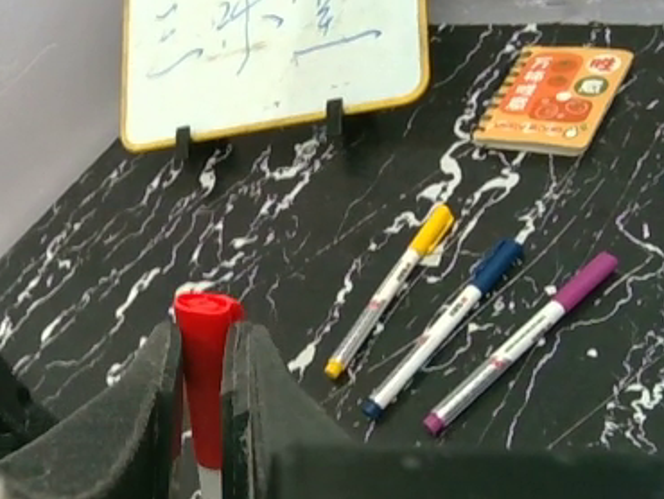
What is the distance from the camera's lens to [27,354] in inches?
21.70

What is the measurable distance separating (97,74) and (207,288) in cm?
34.6

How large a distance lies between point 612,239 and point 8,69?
56.2 centimetres

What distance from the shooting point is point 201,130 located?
624mm

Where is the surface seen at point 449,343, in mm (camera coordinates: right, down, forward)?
(67, 55, 421)

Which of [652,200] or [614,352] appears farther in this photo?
[652,200]

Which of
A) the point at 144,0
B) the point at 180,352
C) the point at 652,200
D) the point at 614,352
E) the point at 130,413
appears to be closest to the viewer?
the point at 130,413

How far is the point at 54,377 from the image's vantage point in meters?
0.520

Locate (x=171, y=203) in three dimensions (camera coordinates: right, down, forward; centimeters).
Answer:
(-14.5, -4.1, 62.4)

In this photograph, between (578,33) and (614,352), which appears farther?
(578,33)

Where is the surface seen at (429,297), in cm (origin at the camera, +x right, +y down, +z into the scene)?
(5.9, 3.0, 44.9)

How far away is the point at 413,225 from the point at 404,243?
16 millimetres

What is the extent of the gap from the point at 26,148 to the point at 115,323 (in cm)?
27.0

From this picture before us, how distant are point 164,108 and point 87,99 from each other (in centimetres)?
14.5

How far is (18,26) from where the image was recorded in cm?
66.4

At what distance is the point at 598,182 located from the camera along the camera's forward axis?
465mm

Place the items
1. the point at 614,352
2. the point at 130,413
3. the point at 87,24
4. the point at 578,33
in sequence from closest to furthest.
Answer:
the point at 130,413, the point at 614,352, the point at 578,33, the point at 87,24

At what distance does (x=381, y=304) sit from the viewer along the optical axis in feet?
1.469

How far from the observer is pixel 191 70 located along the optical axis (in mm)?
640

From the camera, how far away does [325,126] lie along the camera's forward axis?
617 mm

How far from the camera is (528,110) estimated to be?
51.9 cm

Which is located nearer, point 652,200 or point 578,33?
point 652,200

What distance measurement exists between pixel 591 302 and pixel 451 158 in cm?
16.5
